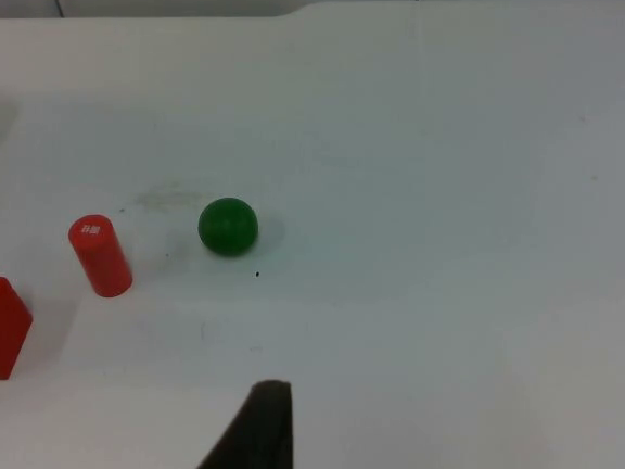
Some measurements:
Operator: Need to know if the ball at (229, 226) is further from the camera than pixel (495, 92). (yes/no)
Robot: No.
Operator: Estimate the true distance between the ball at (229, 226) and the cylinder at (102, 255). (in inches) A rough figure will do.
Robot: 3 inches.
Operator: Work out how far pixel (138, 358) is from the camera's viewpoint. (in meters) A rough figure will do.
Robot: 0.44 meters.
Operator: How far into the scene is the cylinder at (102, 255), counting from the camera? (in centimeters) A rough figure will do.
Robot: 44 centimeters.
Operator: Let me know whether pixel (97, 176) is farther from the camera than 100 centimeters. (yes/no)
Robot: No.
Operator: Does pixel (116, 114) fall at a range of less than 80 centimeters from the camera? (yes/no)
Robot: Yes.
